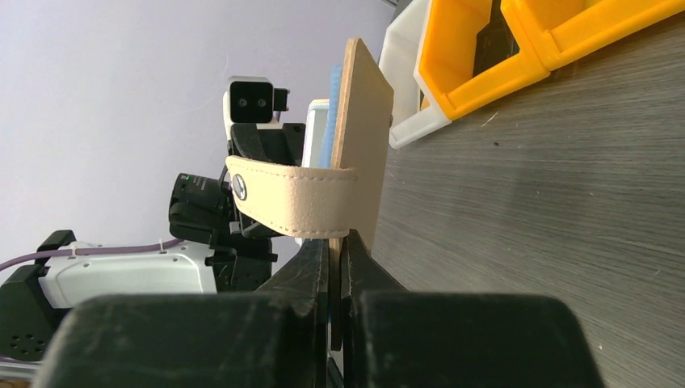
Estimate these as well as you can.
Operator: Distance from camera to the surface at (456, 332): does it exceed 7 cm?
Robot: no
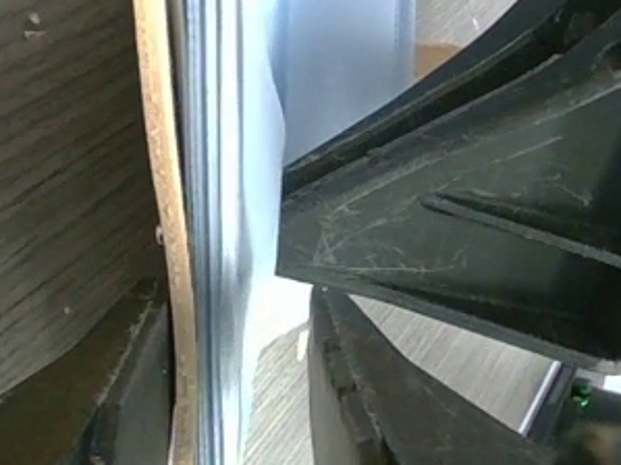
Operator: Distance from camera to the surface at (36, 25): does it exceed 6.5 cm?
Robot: yes
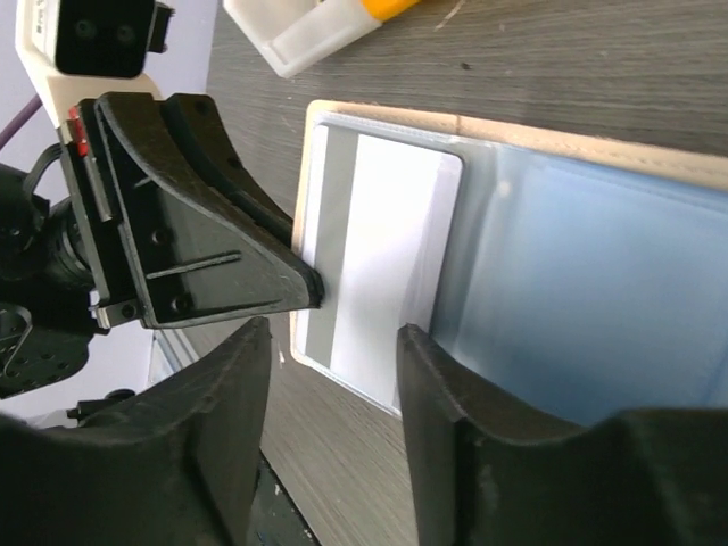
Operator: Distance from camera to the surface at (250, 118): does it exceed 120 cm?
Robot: no
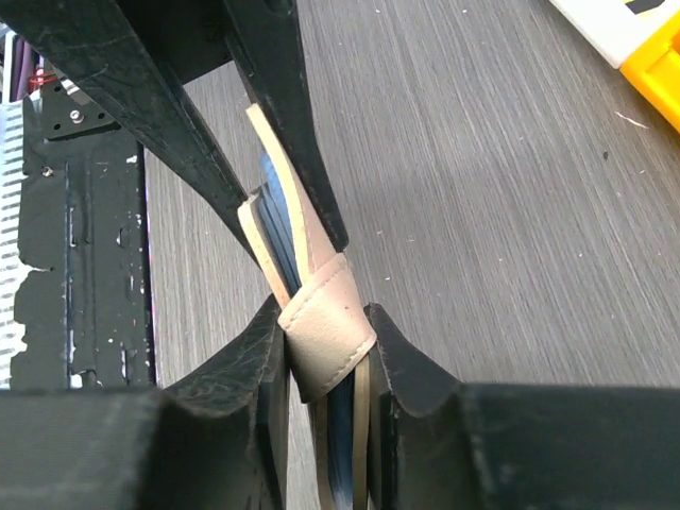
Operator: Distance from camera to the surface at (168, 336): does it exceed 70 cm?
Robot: no
